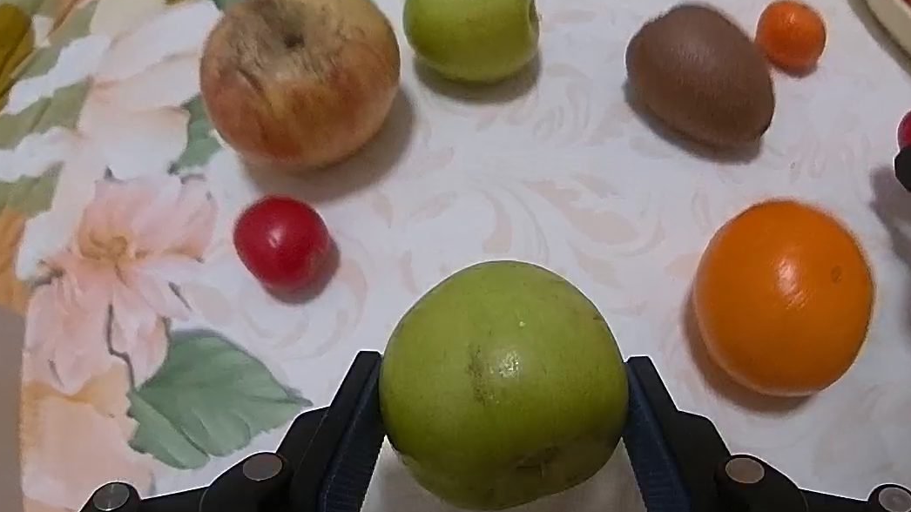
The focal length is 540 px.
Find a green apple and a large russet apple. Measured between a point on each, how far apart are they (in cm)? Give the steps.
Green apple: pixel (502, 378), depth ≈ 8.8 cm
Large russet apple: pixel (299, 64), depth ≈ 15.3 cm
Offset in the image plane ≈ 10.0 cm
Depth offset = 15.3 - 8.8 = 6.5 cm
Total distance = √(offset in the image plane² + depth offset²) = √(10.0² + 6.5²) = 11.9 cm
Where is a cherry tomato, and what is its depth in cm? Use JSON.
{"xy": [284, 244], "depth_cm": 15.8}
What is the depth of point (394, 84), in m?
0.181
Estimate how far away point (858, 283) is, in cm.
12.6
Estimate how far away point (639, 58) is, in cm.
19.3
